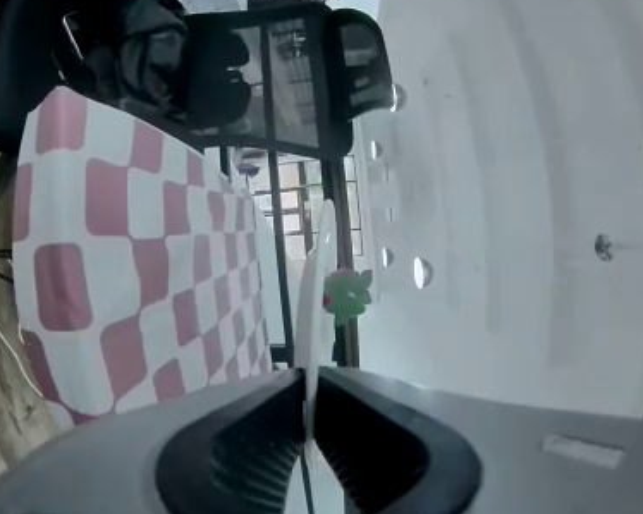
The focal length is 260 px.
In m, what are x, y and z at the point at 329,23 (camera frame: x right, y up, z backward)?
(0.040, 0.734, -0.646)

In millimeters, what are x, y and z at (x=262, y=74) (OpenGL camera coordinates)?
(-168, 543, -657)

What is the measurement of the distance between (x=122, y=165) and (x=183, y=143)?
0.562ft

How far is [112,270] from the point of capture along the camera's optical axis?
251 millimetres

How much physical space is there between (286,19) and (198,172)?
2.051 feet

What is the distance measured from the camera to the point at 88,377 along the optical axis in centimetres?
20.2

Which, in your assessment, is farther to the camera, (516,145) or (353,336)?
(516,145)

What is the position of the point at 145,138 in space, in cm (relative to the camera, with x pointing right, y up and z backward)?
(-25.6, 17.4, -30.8)

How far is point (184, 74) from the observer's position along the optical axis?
0.531m

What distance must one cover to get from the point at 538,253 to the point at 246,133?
12.954 feet

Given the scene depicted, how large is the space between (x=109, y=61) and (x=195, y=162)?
0.338 meters

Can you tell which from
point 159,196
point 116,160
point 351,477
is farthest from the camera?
point 159,196

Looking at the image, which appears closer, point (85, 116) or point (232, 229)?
point (85, 116)

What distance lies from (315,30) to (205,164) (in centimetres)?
58.7

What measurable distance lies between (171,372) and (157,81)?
0.605 m

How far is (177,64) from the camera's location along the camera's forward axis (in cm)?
45.7

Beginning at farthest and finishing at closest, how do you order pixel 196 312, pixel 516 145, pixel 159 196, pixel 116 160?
pixel 516 145, pixel 196 312, pixel 159 196, pixel 116 160

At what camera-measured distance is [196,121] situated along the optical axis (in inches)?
24.52

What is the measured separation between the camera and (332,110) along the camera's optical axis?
0.701 metres

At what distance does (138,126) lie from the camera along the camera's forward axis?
290 millimetres

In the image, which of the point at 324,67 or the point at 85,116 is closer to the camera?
the point at 85,116

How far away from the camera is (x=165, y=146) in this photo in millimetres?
360

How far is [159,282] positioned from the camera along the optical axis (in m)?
0.339
